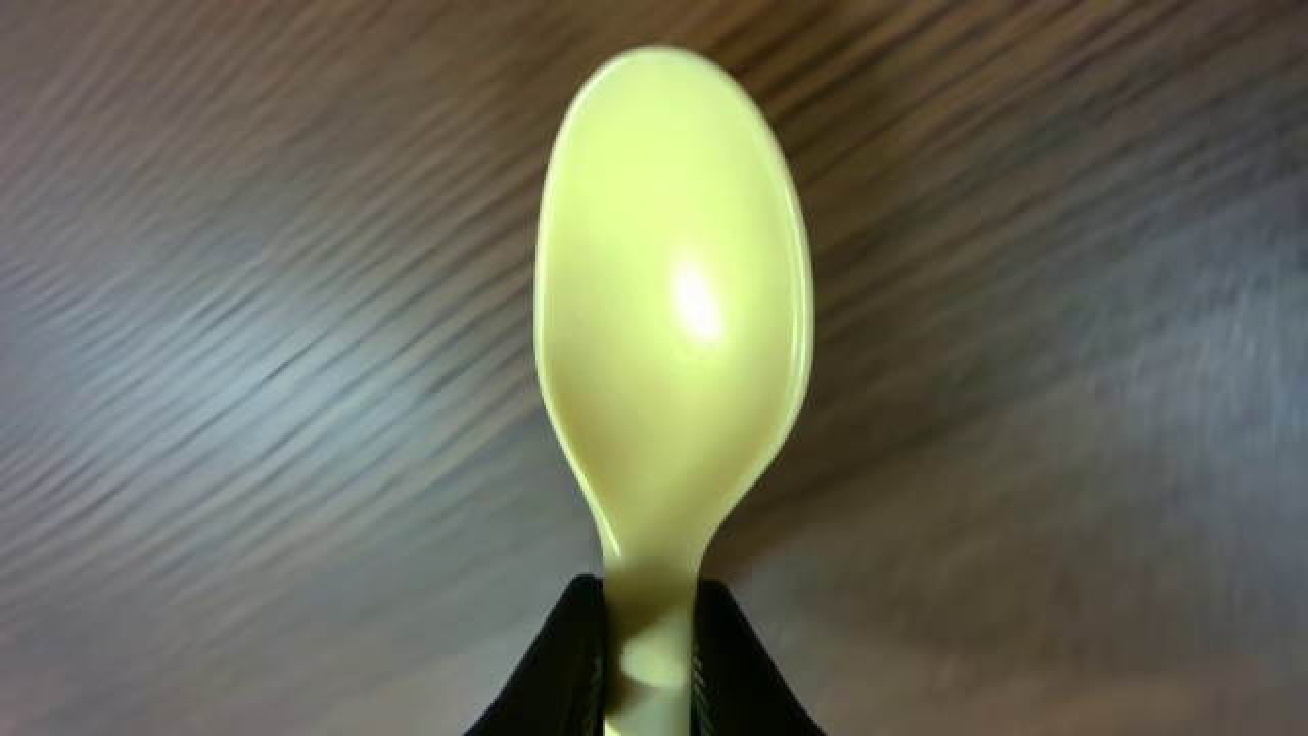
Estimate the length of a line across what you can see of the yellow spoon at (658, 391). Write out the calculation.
Real span ≈ 3.3 cm
Edge pixels: (544, 391), (804, 391)
Apparent span = 804 − 544 = 260 px
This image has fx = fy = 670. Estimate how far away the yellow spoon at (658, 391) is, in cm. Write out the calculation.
Distance = focal length × real span ÷ apparent span = 670 × 3.3 ÷ 260 = 8.5 cm
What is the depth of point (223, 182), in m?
0.095
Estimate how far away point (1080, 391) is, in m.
0.088
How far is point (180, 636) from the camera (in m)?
0.125
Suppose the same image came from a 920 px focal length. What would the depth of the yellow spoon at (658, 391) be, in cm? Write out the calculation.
Distance = focal length × real span ÷ apparent span = 920 × 3.3 ÷ 260 = 11.7 cm
